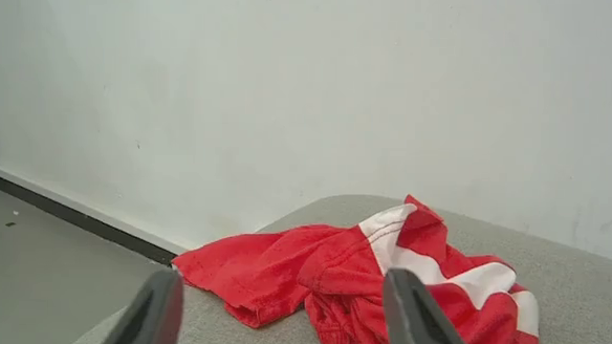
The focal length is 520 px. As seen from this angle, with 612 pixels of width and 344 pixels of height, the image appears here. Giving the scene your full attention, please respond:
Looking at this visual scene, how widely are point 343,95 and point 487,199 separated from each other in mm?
269

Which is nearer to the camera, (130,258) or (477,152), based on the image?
(477,152)

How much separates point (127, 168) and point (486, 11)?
82.0 centimetres

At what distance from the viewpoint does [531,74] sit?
2.188ft

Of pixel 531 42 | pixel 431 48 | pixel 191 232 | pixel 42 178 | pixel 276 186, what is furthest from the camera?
pixel 42 178

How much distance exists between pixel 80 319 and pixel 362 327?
803 millimetres

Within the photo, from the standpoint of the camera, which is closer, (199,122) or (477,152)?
(477,152)

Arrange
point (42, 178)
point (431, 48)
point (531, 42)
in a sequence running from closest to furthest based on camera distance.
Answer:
point (531, 42)
point (431, 48)
point (42, 178)

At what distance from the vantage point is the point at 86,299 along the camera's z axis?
3.298 ft

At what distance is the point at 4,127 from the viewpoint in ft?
4.57

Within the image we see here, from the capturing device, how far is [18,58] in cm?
126.6

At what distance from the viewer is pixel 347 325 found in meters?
0.32

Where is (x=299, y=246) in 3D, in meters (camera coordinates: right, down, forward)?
(-0.006, 0.063, 0.429)

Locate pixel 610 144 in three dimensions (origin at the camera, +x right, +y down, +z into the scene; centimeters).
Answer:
(37.5, -3.4, 63.7)

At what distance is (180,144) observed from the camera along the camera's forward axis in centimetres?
104.7

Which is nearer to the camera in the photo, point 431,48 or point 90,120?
point 431,48

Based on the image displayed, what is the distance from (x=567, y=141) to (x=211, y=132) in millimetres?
612

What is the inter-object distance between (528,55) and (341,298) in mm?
478

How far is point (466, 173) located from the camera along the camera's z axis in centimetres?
74.5

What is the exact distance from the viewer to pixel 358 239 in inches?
13.65

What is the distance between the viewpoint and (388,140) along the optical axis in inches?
31.46

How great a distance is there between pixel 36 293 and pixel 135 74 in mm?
486

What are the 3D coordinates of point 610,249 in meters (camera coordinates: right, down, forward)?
(0.397, 0.101, 0.664)
